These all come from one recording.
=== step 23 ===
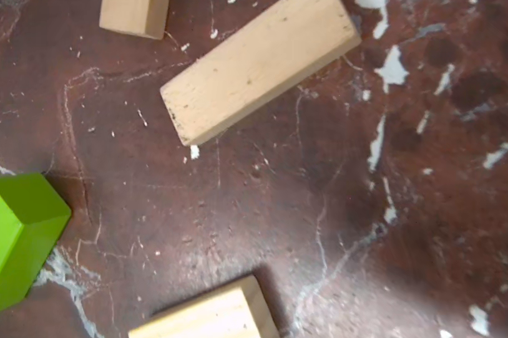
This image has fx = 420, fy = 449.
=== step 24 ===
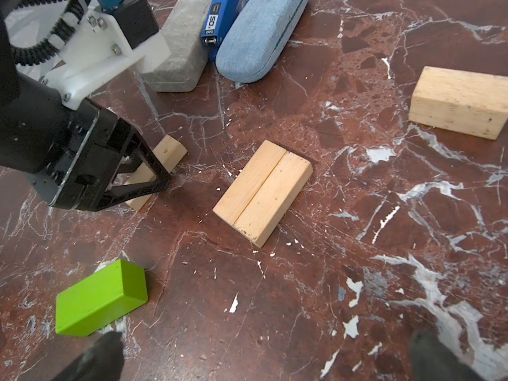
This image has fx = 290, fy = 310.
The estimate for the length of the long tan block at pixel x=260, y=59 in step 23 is 2.9 in.
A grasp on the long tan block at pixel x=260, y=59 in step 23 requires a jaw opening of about 1.1 in.
